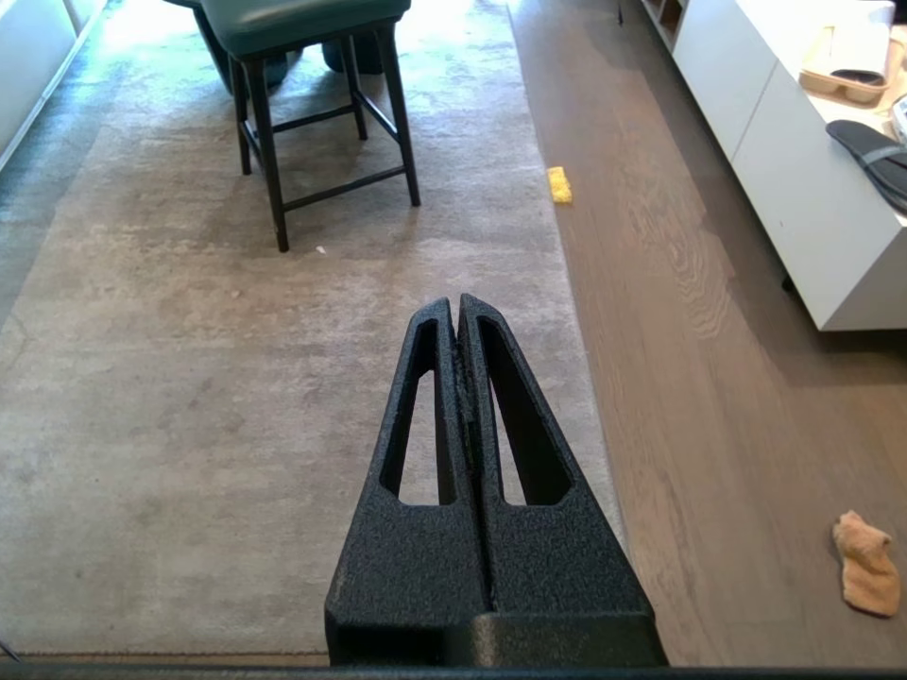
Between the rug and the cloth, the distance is 4 ft.
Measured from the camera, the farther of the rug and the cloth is the rug.
